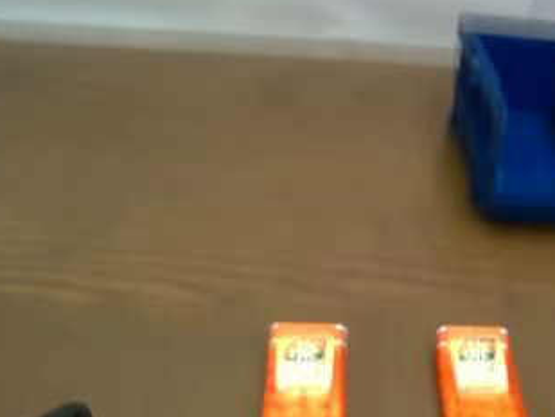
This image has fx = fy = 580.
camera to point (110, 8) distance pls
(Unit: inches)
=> 23.1
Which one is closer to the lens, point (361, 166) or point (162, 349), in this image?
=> point (162, 349)
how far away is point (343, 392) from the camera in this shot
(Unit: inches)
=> 10.9
